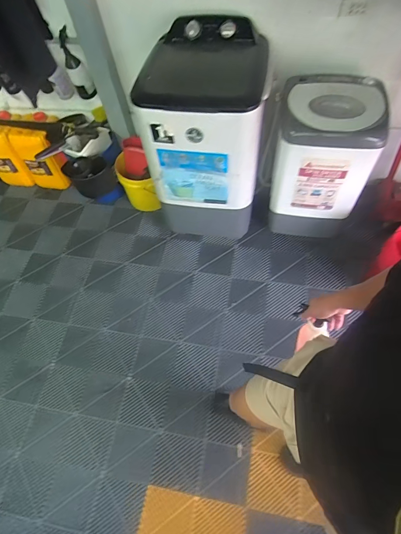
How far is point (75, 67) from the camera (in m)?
1.548
